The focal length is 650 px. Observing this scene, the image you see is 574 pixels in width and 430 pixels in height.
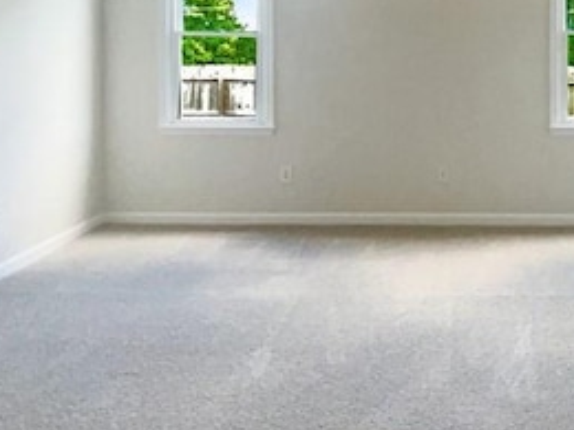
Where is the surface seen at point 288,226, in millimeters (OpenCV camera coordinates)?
(40, 59, 5101)

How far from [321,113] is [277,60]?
0.53m

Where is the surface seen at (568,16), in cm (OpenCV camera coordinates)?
(219, -154, 460)

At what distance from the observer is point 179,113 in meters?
5.24

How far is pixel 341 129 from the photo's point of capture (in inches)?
195

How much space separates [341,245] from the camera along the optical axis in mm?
4493

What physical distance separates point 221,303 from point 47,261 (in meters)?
1.47

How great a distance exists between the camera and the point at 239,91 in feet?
16.8

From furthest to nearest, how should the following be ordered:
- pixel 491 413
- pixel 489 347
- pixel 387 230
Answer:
pixel 387 230 > pixel 489 347 > pixel 491 413

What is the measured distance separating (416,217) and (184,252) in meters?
1.74

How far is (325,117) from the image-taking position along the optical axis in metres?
4.97

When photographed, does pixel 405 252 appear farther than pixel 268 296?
Yes

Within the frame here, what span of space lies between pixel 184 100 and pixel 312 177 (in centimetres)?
119

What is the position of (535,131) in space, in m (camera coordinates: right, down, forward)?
(1.92, -0.64, 4.71)

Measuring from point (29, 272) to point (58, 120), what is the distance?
105cm

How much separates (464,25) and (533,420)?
3.32 metres

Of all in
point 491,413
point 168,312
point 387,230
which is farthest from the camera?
point 387,230

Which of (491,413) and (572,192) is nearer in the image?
(491,413)

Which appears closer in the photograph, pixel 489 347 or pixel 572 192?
pixel 489 347

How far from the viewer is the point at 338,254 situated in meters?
4.29

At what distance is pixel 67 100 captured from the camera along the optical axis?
15.4 ft

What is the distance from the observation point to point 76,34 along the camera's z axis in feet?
15.5

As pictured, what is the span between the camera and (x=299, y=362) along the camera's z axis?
274 centimetres
